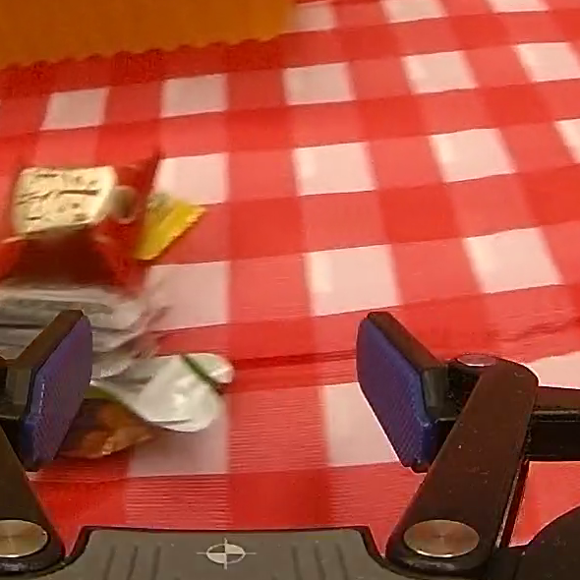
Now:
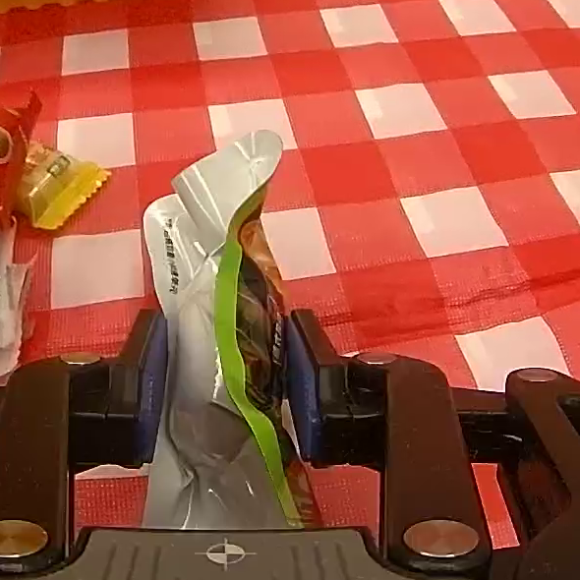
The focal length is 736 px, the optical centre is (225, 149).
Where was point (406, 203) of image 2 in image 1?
[469, 243]
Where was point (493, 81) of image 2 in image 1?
[562, 126]
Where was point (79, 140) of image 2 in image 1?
[177, 177]
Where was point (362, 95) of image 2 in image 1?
[438, 140]
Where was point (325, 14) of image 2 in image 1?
[409, 60]
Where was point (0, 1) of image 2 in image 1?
[106, 46]
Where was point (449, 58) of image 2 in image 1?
[523, 103]
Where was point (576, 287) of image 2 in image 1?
out of view
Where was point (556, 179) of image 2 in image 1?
out of view
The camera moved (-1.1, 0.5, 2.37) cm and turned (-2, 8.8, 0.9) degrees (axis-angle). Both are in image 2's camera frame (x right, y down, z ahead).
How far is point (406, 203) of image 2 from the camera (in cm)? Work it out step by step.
Same point in image 1: (469, 243)
Lens distortion: too large to triangulate
Depth ≈ 22.7 cm
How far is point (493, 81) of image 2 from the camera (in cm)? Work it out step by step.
Same point in image 1: (562, 126)
Lens distortion: too large to triangulate
Depth ≈ 27.2 cm
